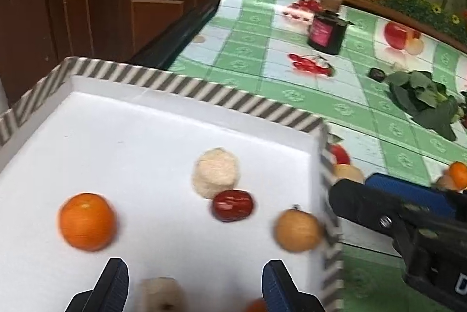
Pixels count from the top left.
### Suppose someone rolled the round orange fruit at (86, 217) directly at the red date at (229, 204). Would it head toward the right or left of the photo?
Right.

### From which side of the photo should a sideways-moving cover start so that the red date stays visible longer than the round orange fruit at (86, 217), right or left?
Left.

